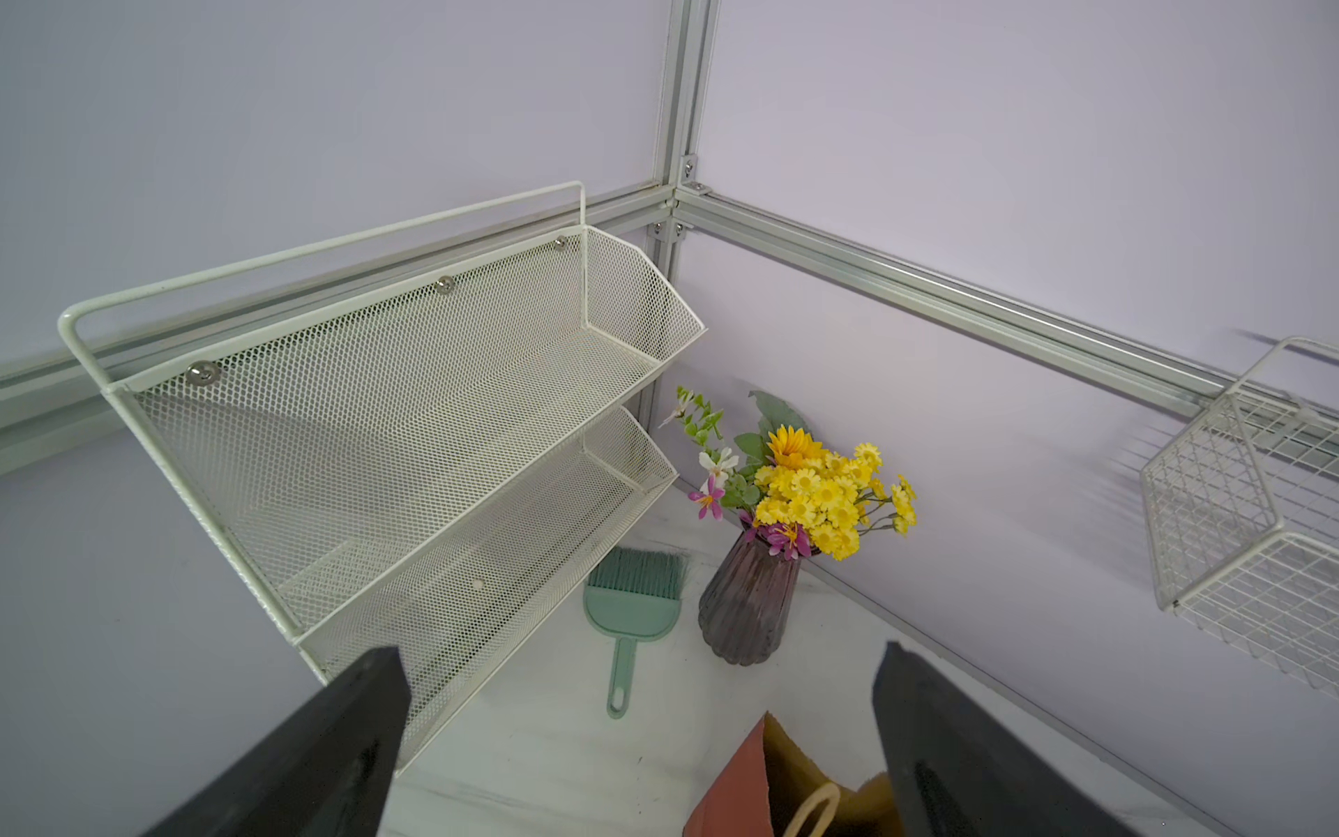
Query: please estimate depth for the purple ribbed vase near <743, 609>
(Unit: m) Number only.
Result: 0.503
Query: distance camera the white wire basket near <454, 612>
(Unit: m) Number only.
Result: 0.434
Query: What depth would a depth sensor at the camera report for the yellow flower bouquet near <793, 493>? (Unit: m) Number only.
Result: 0.382
